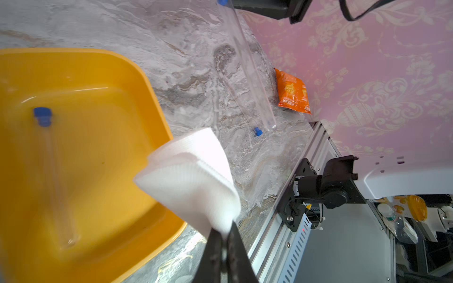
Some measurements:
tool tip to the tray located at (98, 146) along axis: 13.4 cm
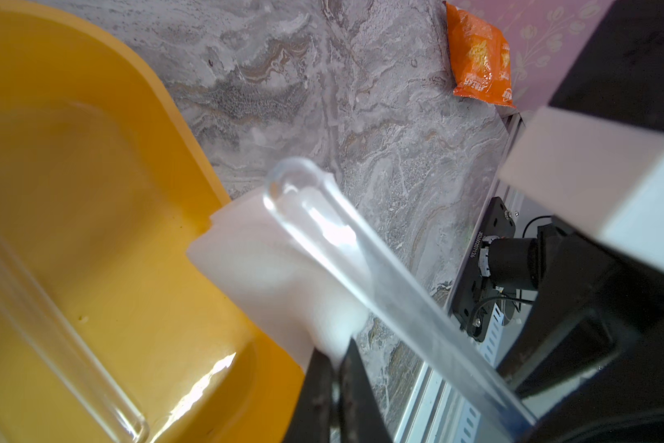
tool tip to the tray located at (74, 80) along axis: 9.3 cm
